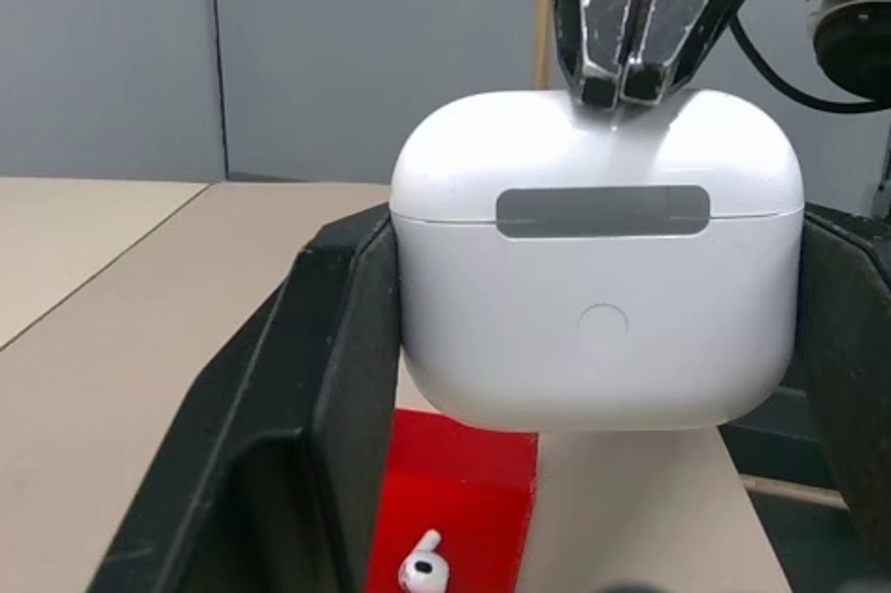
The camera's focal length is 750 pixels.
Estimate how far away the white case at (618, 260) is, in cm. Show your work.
Actual size ≈ 4.8 cm
Opposite edges: (401, 260), (797, 260)
Apparent size = 797 − 401 = 396 px
Depth = focal length × actual size / apparent size = 750 × 4.8 / 396 = 9.1 cm
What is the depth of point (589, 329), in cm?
9.0
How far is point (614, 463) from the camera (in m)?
0.334
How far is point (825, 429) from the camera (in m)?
0.079
